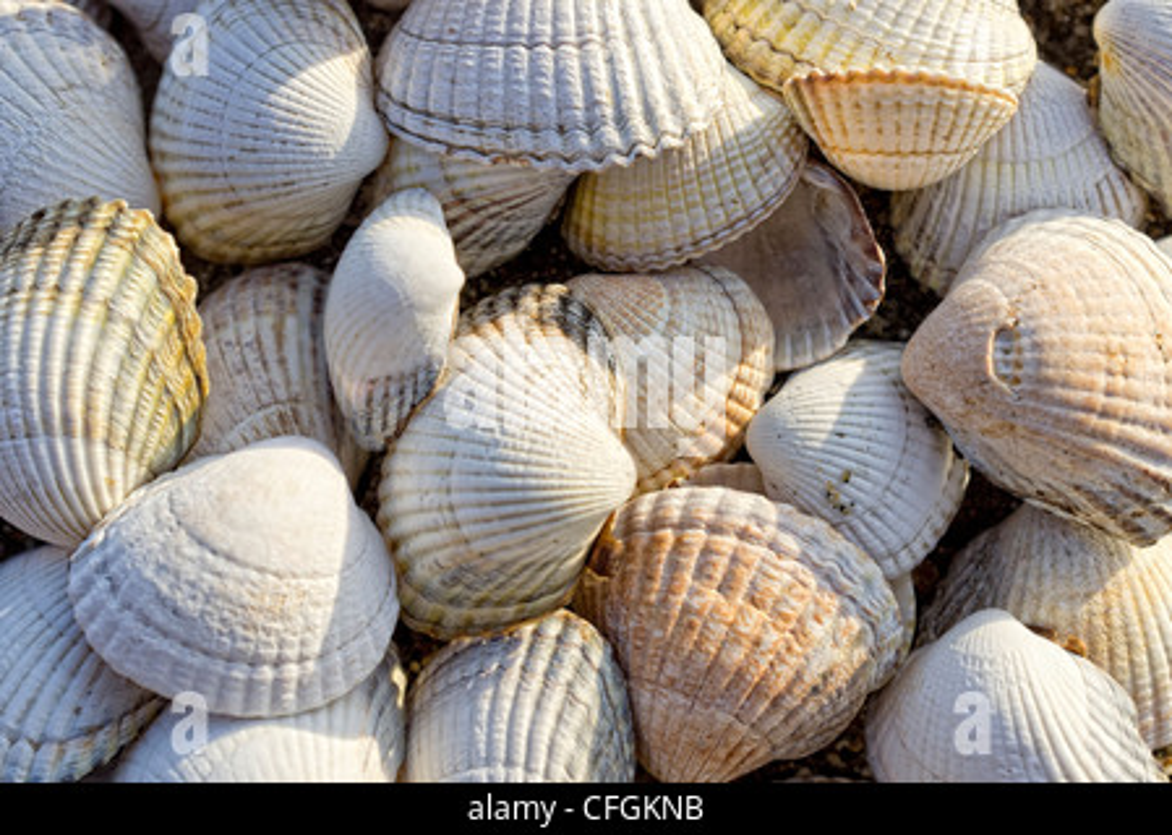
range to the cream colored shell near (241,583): 18.0 centimetres.
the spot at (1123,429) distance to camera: 18.9 centimetres.
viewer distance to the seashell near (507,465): 18.4 centimetres.
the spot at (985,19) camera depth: 19.7 centimetres.
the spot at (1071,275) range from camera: 19.2 centimetres.
